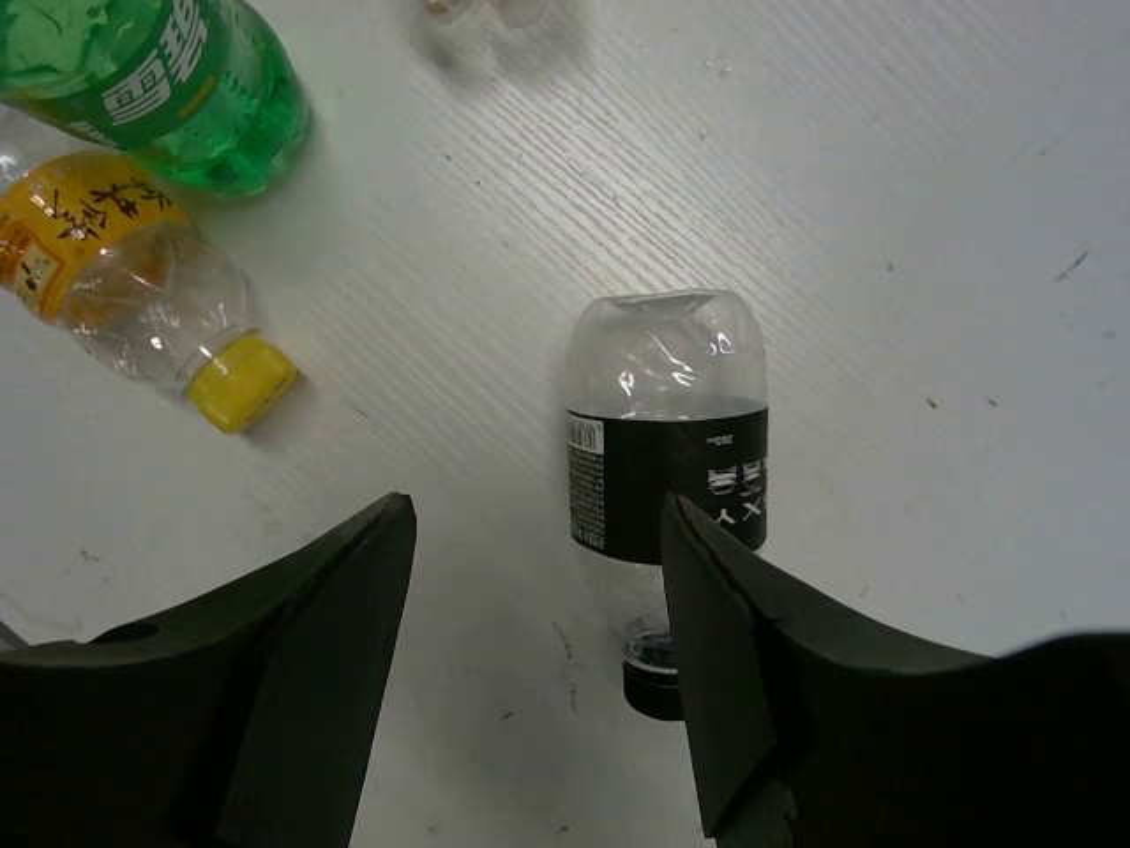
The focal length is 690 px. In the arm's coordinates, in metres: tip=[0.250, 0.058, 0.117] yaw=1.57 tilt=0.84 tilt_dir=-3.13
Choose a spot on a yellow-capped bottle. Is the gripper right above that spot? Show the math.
Yellow-capped bottle: at (103, 255)
Going straight down, the gripper lands at: (550, 464)
Gap right in the image ≈ -0.131 m
Gap up in the image ≈ 0.065 m
Image right, in the arm's axes = (cos(yaw), sin(yaw)) = (cos(1.57), sin(1.57)) = (0.001, 1.000)
Image up, in the arm's axes = (-sin(yaw), cos(yaw)) = (-1.000, 0.001)
Move = gap right × image right + gap up × image up = -0.131 × (0.001, 1.000) + 0.065 × (-1.000, 0.001) = (-0.065, -0.131) m
Goal = tip + move = (0.250, 0.058) + (-0.065, -0.131) = (0.185, -0.073) m
Length of the move = √((-0.065)² + (-0.131)²) = 0.146 m
Lined up (within 0.02 m)? 0.146 ≥ 0.02, so no
